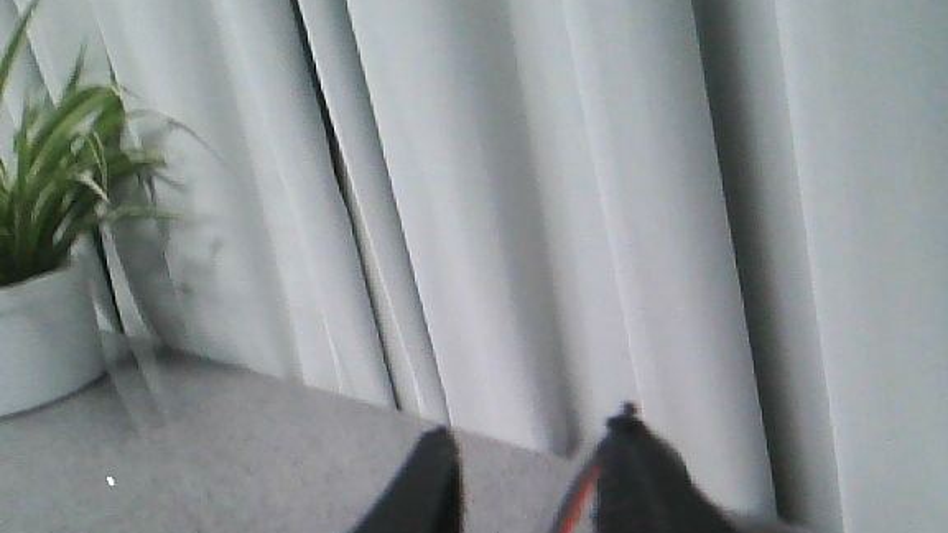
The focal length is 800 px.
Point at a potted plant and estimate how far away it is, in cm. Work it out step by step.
Position in the image: (71, 166)
Opposite edges: (81, 56), (81, 385)
Apparent size = 385 - 56 = 329 px
True size ≈ 34.6 cm
Depth = focal length * true size / apparent size = 800 * 34.6 / 329 = 84.1 cm
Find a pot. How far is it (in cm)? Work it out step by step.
Position in the image: (50, 329)
Opposite edges: (26, 281), (56, 399)
Apparent size = sqrt((56 - 26)^2 + (399 - 281)^2) = 122 px
True size ≈ 13.1 cm
Depth = focal length * true size / apparent size = 800 * 13.1 / 122 = 85.9 cm
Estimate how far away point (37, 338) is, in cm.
82.4
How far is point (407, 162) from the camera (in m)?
0.542
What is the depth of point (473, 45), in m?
0.490
